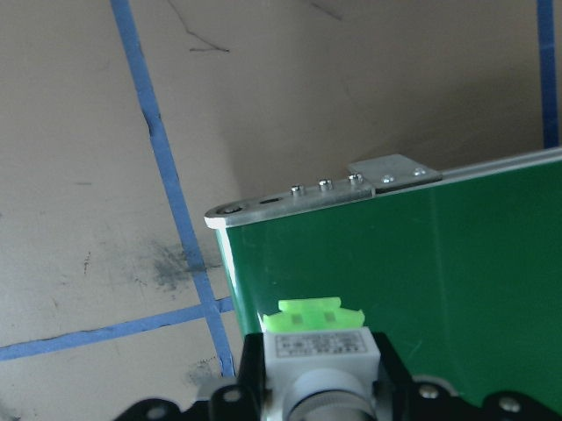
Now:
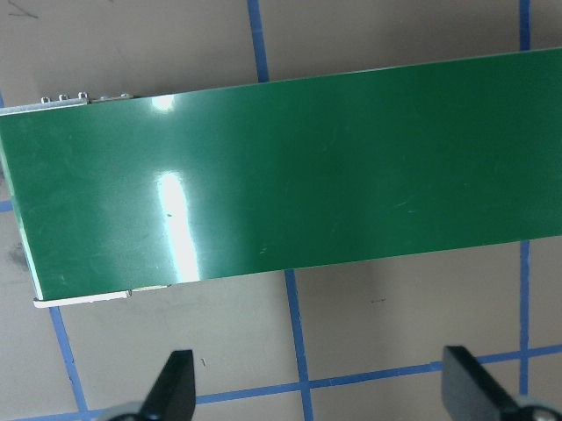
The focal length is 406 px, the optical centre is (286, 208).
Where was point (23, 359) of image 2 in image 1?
out of view
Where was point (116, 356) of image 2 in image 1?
out of view
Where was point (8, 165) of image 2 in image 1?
[244, 293]
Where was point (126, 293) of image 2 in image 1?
out of view
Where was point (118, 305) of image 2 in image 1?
out of view
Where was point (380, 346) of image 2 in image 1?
out of view
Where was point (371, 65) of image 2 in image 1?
out of view
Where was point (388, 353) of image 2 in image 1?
out of view
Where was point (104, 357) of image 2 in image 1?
out of view
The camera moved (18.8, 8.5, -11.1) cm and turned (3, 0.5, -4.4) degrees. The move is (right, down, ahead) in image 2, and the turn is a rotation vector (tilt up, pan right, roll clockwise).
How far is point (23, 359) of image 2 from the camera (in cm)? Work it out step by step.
Same point in image 1: out of view, so can't triangulate
Depth ≈ 42.1 cm
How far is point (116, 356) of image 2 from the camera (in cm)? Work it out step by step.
Same point in image 1: out of view, so can't triangulate
Depth ≈ 42.3 cm
